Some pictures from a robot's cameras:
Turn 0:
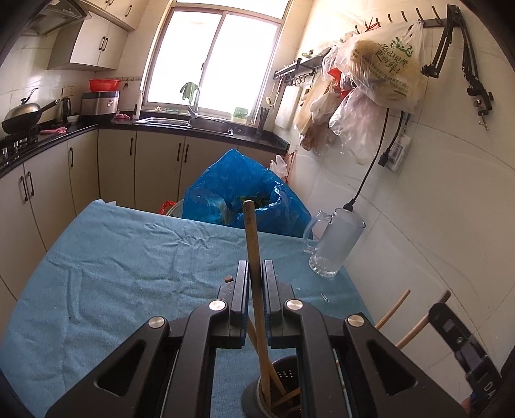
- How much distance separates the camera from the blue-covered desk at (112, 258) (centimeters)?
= 30.2
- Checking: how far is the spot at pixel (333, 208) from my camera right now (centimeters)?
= 75.4
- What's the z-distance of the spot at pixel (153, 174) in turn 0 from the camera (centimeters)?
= 129.0
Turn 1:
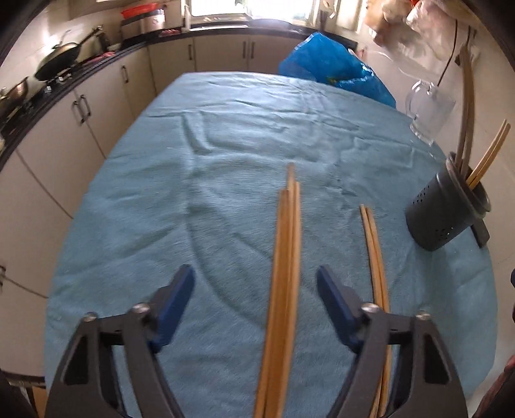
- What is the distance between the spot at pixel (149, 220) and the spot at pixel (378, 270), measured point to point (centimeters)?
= 22.0
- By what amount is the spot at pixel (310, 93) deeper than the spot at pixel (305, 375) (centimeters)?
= 24.3
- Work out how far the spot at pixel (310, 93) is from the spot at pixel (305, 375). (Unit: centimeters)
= 45.8
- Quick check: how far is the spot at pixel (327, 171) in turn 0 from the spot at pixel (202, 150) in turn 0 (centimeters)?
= 85.5
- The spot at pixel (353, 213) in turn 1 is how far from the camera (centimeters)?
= 19.2
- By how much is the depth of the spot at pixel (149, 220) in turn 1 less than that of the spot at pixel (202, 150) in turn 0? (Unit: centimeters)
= 110.3
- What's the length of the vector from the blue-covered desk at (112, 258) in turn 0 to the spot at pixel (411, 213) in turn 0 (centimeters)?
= 69.4
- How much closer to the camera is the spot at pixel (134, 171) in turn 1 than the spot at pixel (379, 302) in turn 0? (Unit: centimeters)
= 24.7
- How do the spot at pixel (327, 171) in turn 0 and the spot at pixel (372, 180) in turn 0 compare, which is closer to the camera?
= spot at pixel (372, 180) in turn 0
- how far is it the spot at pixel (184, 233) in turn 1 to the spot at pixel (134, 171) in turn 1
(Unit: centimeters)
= 11.0
